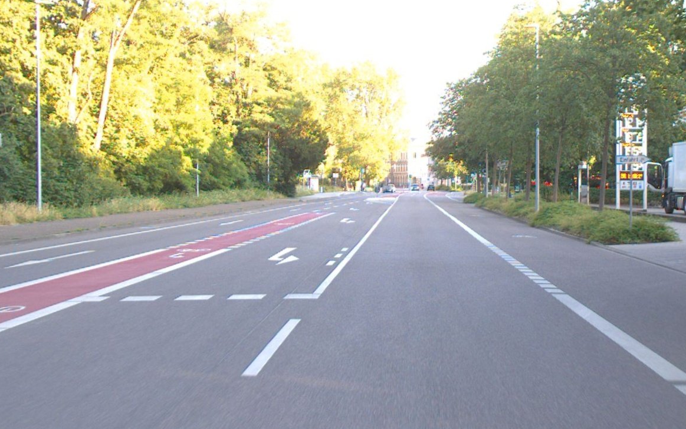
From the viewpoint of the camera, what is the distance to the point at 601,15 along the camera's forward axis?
29096 millimetres

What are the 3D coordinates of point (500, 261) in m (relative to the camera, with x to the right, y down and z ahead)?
(3.22, 0.92, 19.34)

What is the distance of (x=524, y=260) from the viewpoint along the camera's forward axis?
19.6 meters

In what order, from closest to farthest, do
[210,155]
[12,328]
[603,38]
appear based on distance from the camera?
[12,328], [603,38], [210,155]

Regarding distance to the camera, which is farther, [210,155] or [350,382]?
[210,155]

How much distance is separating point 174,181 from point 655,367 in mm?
57994

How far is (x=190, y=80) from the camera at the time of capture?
63.2 meters

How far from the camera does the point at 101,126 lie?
53954 millimetres

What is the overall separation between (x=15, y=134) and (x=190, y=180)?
23.5m

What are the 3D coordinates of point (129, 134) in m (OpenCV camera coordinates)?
(-12.45, -4.50, 57.30)

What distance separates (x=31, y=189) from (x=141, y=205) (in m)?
11.4

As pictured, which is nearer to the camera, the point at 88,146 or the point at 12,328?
the point at 12,328

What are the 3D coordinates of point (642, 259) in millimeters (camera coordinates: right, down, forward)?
(6534, 959, 20327)

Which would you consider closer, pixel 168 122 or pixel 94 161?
pixel 94 161

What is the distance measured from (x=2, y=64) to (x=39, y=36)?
391 cm

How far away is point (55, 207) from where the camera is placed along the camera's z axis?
44087 millimetres

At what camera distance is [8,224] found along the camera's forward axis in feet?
118

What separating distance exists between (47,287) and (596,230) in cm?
1726

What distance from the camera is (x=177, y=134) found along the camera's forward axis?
2553 inches

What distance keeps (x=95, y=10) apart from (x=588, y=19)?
87.8ft

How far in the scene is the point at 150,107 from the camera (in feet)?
194

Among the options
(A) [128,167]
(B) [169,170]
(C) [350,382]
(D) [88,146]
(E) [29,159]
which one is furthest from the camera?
(B) [169,170]

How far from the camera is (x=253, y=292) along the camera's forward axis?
1360 cm
